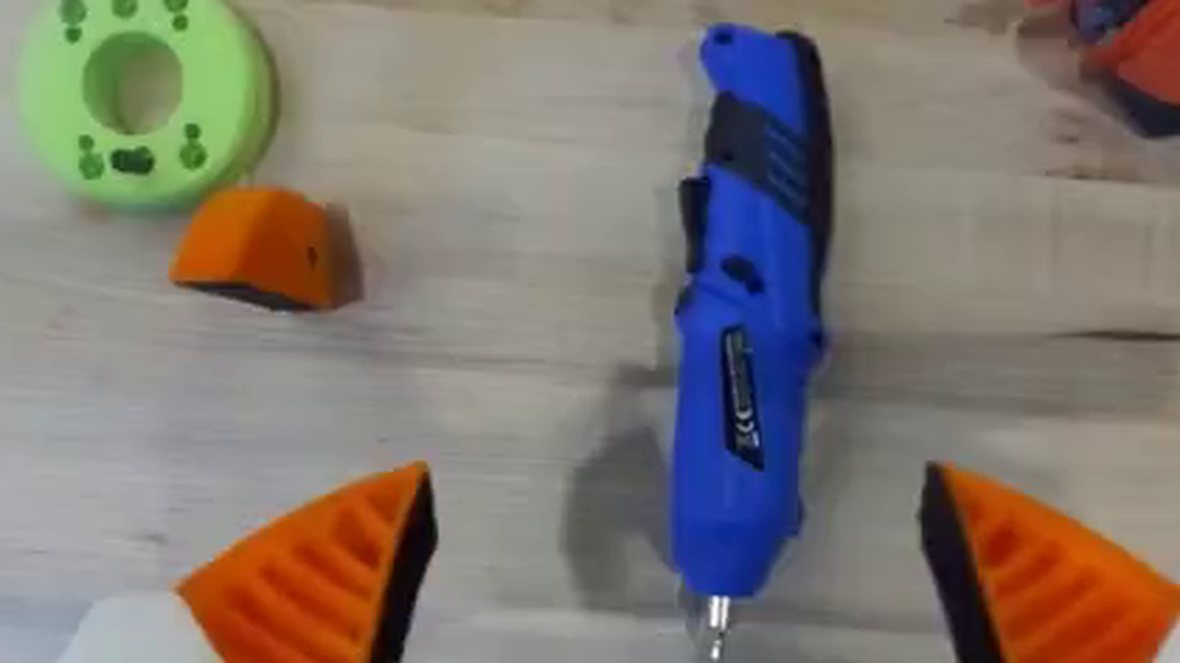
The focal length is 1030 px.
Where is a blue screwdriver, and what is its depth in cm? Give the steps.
Pixel: (759, 189)
Edge pixels: (738, 597), (763, 31)
Size in pixels = √((763 - 738)² + (597 - 31)²) = 567 px
True size ≈ 19.9 cm
Depth = focal length · true size / size in pixels = 1030 · 19.9 / 567 = 36.1 cm
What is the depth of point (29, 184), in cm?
39.7
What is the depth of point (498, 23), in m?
0.393
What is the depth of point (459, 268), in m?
0.397
